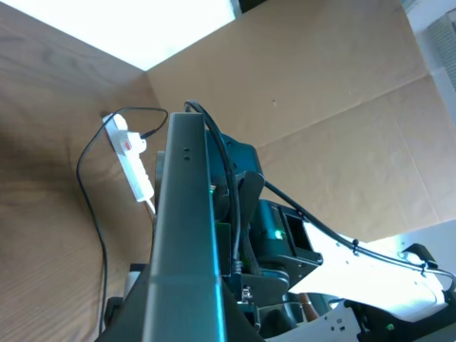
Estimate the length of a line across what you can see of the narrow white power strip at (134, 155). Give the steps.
Real size ≈ 20.1 cm
Edge pixels: (116, 114), (151, 195)
Apparent size = √((151 - 116)² + (195 - 114)²) = 88 px
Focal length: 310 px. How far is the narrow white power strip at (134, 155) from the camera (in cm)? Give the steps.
Distance = focal length · real size / apparent size = 310 · 20.1 / 88 = 70.8 cm
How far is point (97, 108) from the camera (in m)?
0.693
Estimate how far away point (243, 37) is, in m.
1.006
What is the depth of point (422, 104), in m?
0.864
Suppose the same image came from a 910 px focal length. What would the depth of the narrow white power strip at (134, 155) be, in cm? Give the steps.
Distance = focal length · real size / apparent size = 910 · 20.1 / 88 = 207.9 cm
